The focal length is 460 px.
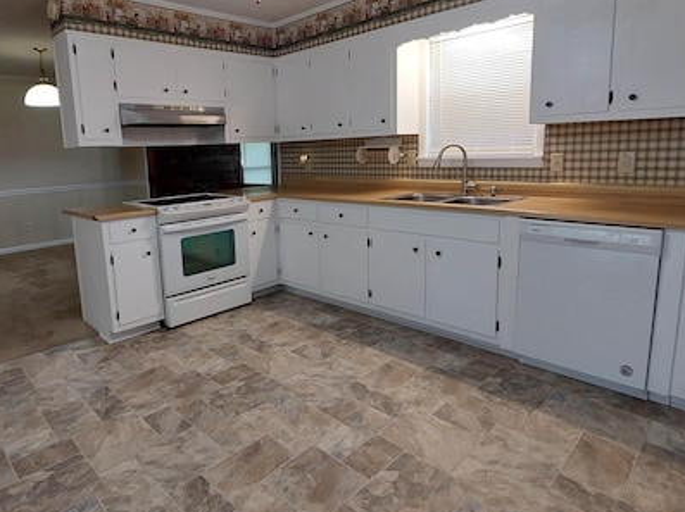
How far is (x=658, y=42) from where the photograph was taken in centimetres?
239

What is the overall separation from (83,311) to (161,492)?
2103 millimetres

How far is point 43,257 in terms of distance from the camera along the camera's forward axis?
213 inches

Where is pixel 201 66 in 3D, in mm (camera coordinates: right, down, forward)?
(-1200, -1601, 3598)

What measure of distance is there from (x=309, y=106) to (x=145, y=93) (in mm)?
1407

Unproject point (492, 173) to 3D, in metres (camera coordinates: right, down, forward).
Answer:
(1.02, -0.59, 3.31)

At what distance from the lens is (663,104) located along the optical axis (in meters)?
2.43

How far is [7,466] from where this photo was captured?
184cm

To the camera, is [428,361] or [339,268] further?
[339,268]

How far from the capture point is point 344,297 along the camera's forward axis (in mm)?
3628

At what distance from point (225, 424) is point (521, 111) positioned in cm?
267

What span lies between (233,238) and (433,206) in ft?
5.25

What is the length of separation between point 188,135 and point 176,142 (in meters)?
0.15

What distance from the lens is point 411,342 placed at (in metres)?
3.11

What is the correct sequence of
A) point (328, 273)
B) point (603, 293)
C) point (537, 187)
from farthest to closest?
point (328, 273) > point (537, 187) > point (603, 293)

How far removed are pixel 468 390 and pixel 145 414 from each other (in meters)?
1.66

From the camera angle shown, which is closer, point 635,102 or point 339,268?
point 635,102

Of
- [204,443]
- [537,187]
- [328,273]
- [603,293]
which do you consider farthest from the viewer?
[328,273]

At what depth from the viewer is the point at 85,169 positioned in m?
6.31

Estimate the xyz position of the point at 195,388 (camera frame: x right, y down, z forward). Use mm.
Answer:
(-818, 722, 2481)

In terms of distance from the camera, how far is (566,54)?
8.62 feet

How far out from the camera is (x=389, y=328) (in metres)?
3.32
